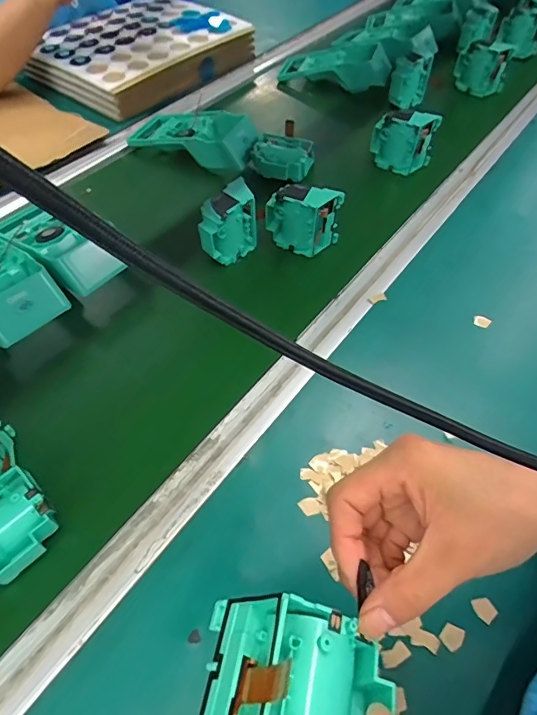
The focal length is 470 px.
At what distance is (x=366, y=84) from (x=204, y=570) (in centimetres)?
76.8

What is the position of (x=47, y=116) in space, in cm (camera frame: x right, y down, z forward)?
(-35.0, -38.2, 76.0)

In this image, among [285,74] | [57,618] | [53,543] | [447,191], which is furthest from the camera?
[285,74]

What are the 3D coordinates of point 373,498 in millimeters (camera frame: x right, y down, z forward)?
(51, 68, 226)

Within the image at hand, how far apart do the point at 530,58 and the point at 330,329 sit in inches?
33.38

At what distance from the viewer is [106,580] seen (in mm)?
360

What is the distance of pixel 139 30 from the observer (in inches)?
31.68

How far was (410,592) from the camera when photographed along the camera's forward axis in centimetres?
20.7

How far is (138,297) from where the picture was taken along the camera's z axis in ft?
1.784

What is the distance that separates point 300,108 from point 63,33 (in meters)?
0.419

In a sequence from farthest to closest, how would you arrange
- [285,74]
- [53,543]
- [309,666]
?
1. [285,74]
2. [53,543]
3. [309,666]

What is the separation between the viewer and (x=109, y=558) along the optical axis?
370mm

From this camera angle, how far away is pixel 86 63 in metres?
0.746

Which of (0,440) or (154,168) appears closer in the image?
(0,440)

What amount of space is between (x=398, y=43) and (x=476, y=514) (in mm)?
887

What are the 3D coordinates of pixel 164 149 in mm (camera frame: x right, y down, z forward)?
(-145, -293, 668)

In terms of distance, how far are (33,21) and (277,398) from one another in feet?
2.263

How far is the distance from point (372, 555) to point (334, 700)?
6.7 cm

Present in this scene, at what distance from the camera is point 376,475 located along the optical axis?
0.226 meters

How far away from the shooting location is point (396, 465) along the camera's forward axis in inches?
8.81

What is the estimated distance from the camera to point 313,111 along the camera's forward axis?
781mm

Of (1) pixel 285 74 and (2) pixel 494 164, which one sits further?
(1) pixel 285 74

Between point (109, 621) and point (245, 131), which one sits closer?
point (109, 621)
